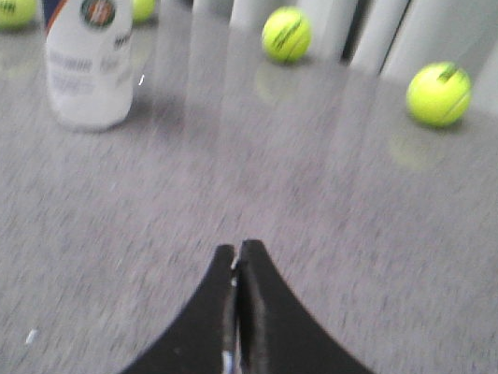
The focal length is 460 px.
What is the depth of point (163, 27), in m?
0.68
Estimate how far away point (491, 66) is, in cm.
60.0
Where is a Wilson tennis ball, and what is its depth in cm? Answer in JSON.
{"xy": [438, 94], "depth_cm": 51.2}
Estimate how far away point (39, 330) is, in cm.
25.6
